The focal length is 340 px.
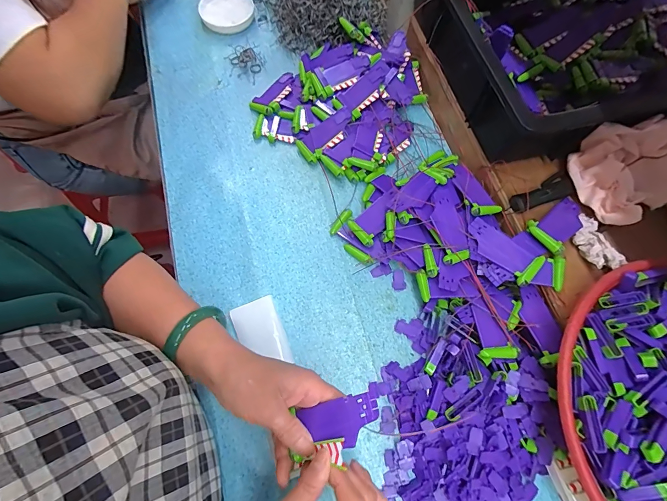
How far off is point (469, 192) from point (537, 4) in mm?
328

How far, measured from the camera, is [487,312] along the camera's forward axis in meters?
0.390

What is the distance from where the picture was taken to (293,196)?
0.475 m

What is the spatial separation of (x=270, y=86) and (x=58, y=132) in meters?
0.424

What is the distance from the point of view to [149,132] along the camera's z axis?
2.168ft

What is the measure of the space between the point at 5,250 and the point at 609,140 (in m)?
0.587

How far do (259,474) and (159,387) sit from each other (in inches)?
6.95

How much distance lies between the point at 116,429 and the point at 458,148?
0.494 m

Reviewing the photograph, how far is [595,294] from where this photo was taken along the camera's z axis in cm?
34.7

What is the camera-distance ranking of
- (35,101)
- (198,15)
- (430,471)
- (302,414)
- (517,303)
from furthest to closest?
1. (198,15)
2. (35,101)
3. (517,303)
4. (430,471)
5. (302,414)

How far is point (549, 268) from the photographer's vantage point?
1.263ft

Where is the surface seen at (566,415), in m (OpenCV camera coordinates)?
(0.217, 0.153, 0.312)

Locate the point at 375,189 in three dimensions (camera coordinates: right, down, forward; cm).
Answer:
(5.8, -8.5, 46.9)

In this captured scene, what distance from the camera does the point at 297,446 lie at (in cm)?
28.2

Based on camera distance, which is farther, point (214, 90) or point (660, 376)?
point (214, 90)

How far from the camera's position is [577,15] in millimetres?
468

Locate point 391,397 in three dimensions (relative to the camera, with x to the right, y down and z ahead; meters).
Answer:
(0.066, 0.169, 0.387)

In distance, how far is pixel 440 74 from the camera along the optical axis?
1.605 ft

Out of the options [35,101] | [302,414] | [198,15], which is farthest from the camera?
[198,15]

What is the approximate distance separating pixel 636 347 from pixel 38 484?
0.488 meters

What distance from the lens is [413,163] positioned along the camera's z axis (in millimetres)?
491

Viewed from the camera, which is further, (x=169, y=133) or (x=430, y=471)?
(x=169, y=133)

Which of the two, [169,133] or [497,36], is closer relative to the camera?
[497,36]
